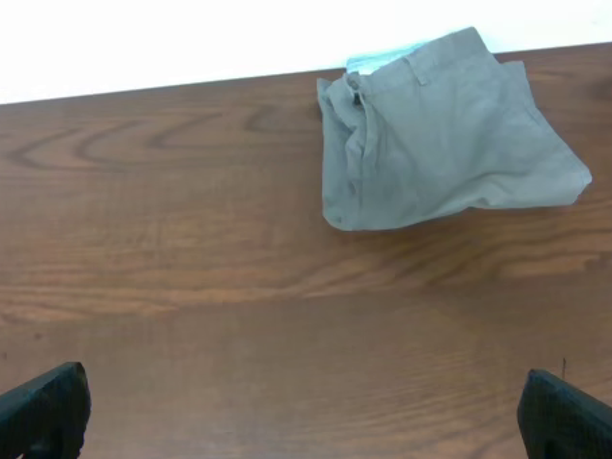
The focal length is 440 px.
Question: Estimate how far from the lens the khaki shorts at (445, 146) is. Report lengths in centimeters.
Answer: The camera is 54 cm from the khaki shorts at (445, 146).

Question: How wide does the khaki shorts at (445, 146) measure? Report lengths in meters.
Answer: Close to 0.27 m.

